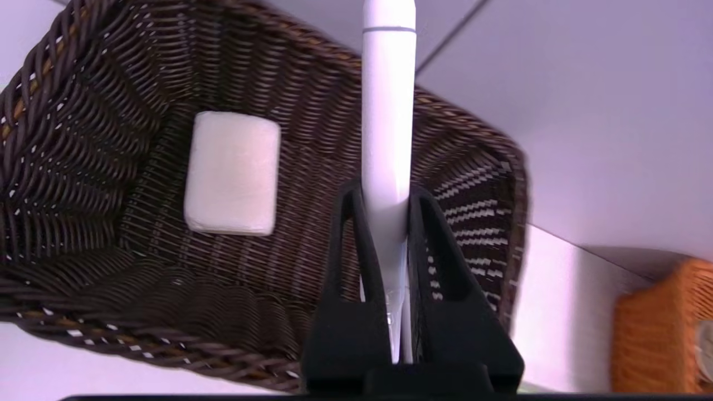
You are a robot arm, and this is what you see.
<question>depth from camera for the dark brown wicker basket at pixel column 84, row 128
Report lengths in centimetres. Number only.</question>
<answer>19.9</answer>
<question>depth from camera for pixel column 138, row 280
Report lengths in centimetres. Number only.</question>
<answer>21.3</answer>
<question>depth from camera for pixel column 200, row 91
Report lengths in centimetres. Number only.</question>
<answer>27.9</answer>
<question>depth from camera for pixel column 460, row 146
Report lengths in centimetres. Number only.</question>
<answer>28.0</answer>
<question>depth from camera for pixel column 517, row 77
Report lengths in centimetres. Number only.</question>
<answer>22.6</answer>
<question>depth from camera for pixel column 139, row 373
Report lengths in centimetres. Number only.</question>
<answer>24.2</answer>
